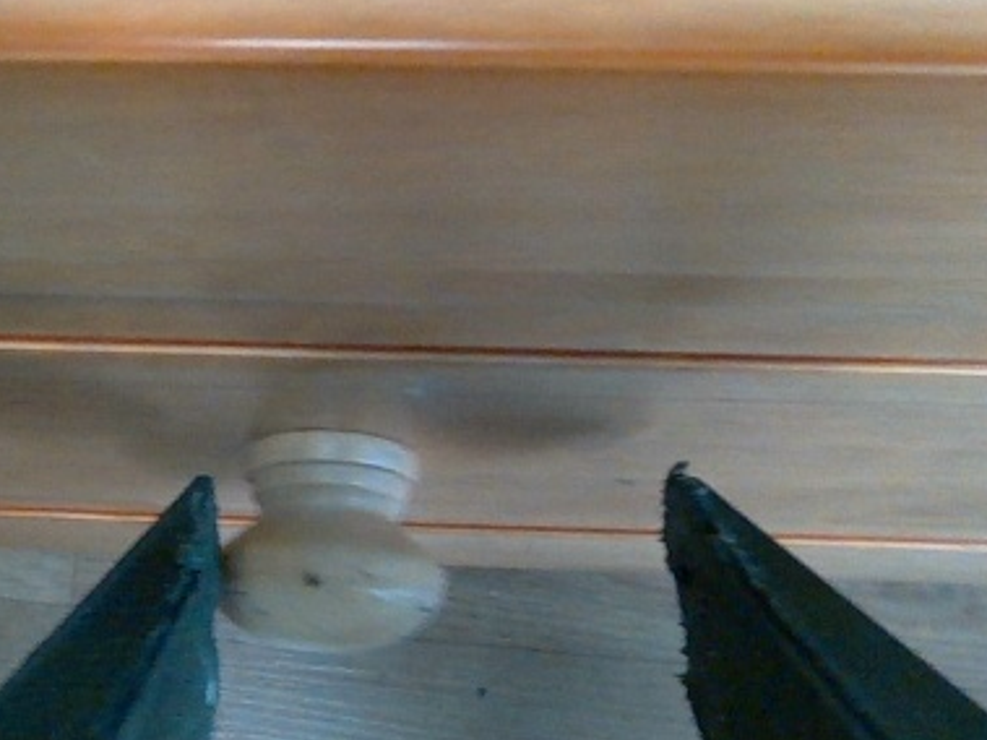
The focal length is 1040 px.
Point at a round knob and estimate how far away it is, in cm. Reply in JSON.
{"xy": [332, 538], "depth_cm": 9.5}
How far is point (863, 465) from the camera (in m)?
0.105
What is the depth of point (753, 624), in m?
0.079
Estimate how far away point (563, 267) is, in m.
0.069
